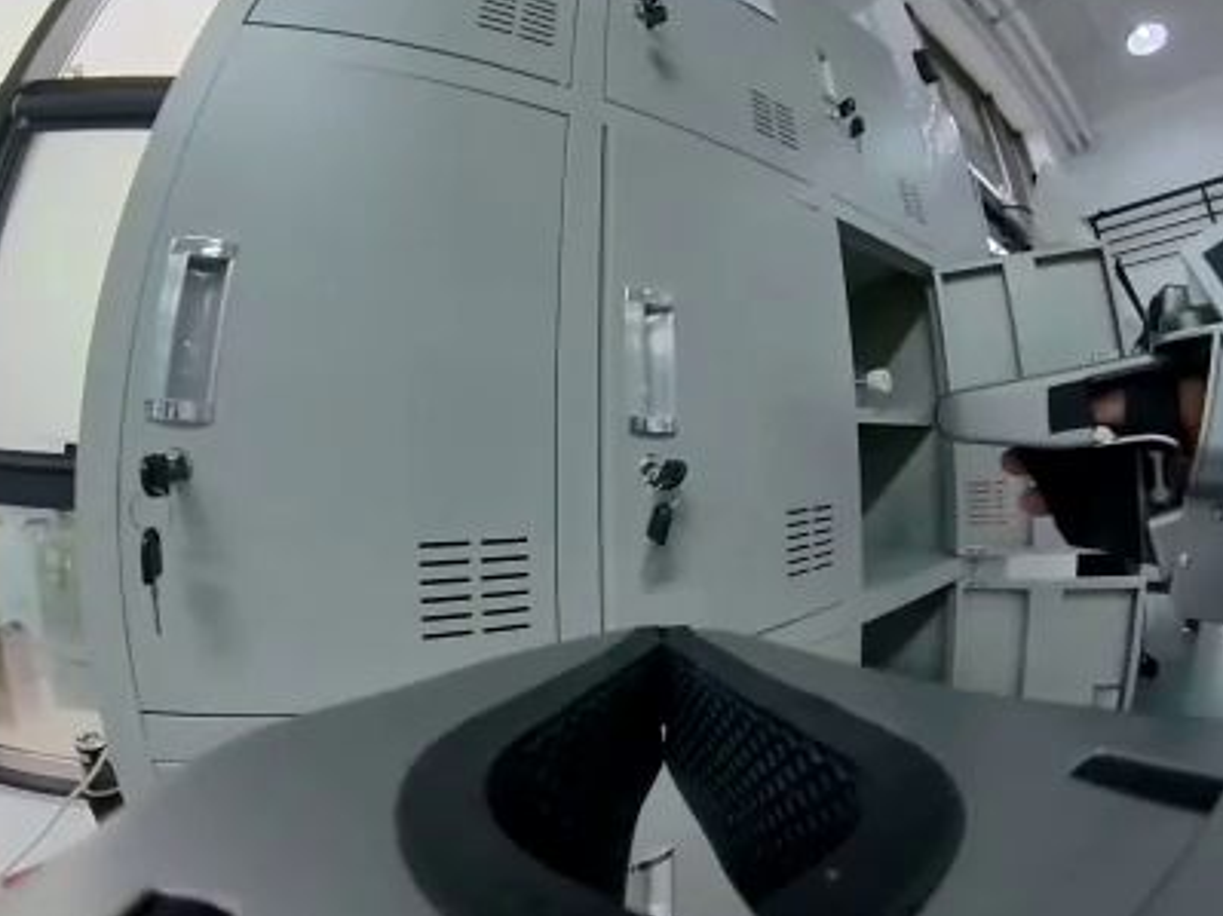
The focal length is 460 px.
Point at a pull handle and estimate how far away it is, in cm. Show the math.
Pixel: (648, 307)
Edges: (651, 289), (651, 436)
Span in pixels = 436 - 289 = 147 px
Physical span ≈ 11.2 cm
Distance = focal length × physical span / span in pixels = 460 × 11.2 / 147 = 35.0 cm
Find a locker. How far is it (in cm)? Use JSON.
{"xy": [724, 271], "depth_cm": 38.9}
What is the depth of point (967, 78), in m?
3.88
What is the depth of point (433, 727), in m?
0.06
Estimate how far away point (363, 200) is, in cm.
24.9
